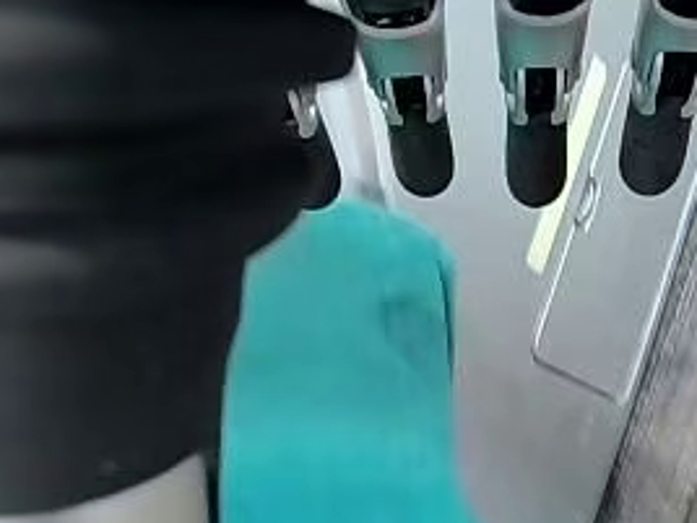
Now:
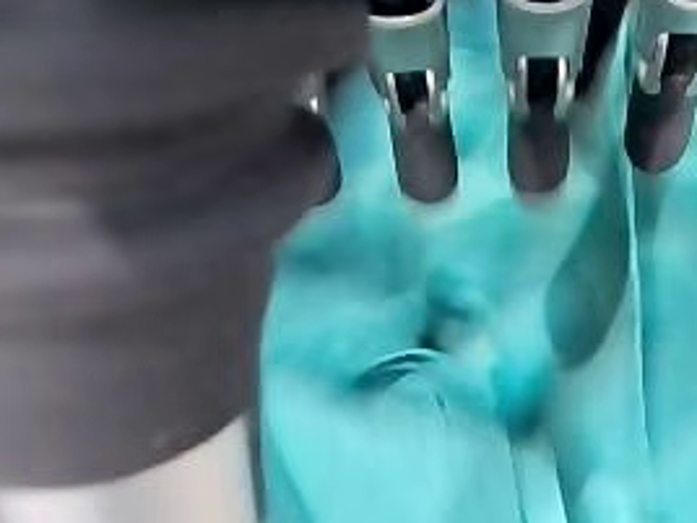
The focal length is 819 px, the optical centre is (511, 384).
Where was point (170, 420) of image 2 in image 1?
on the gripper
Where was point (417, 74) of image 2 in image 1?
on the gripper
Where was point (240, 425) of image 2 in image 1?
on the gripper
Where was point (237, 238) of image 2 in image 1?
on the gripper
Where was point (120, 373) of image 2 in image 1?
on the gripper
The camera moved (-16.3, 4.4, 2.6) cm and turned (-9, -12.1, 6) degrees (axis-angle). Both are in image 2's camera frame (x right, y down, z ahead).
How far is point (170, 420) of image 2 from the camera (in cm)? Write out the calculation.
Same point in image 1: it moves with the camera, so can't triangulate
Estimated depth ≈ 6.8 cm
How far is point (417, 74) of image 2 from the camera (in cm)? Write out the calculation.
Same point in image 1: it moves with the camera, so can't triangulate
Estimated depth ≈ 12.3 cm
